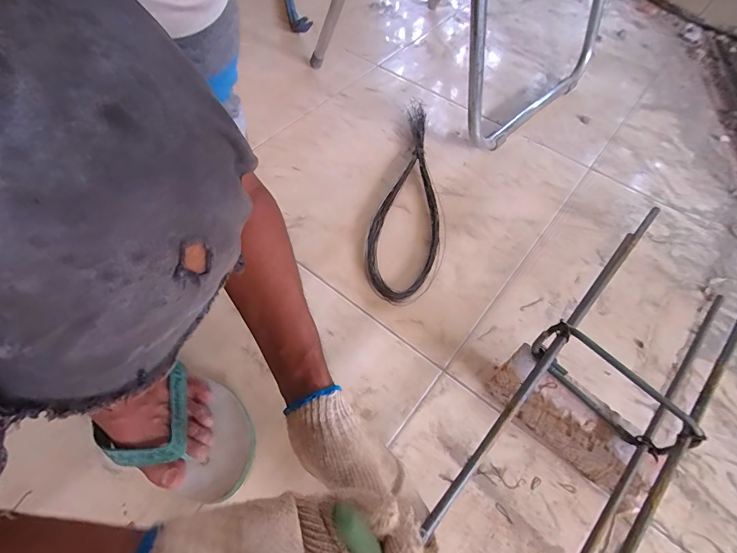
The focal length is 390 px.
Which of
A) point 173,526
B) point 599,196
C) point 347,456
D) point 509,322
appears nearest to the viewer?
point 173,526

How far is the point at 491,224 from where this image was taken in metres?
0.64

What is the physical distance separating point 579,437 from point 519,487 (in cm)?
9.1

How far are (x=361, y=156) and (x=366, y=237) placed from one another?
7.32 inches

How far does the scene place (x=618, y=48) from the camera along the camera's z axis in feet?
3.06

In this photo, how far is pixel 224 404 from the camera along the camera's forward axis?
46.4cm

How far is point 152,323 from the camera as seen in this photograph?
15.3 centimetres

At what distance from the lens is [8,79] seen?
0.10 metres

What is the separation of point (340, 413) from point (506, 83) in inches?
31.10

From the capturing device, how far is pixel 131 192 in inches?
4.67

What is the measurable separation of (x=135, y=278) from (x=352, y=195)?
0.54 metres

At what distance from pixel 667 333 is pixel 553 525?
31.3 cm

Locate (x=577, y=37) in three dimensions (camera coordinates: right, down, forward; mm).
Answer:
(487, -558, 918)

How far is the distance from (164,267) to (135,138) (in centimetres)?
4.5

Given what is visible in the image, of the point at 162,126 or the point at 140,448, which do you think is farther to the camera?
the point at 140,448

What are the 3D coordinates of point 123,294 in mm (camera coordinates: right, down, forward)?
(-82, 6, 132)

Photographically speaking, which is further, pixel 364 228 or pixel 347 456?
pixel 364 228

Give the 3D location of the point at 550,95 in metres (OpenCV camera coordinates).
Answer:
(0.380, -0.378, 0.823)

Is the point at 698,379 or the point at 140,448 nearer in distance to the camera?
the point at 140,448

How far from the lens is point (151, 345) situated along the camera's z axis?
161 mm

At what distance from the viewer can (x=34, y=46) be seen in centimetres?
10.1

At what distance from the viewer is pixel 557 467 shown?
45.2cm

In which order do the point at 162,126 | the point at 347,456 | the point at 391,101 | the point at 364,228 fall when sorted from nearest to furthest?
1. the point at 162,126
2. the point at 347,456
3. the point at 364,228
4. the point at 391,101
